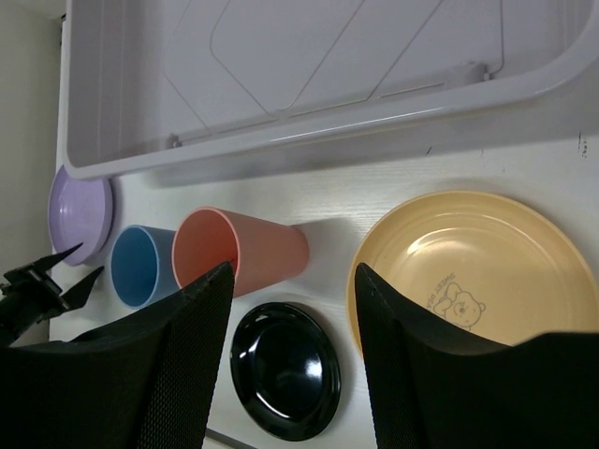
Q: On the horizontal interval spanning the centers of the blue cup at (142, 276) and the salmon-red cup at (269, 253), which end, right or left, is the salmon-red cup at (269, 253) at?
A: Right.
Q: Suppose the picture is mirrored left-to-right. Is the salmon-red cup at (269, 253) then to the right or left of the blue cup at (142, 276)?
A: Left.
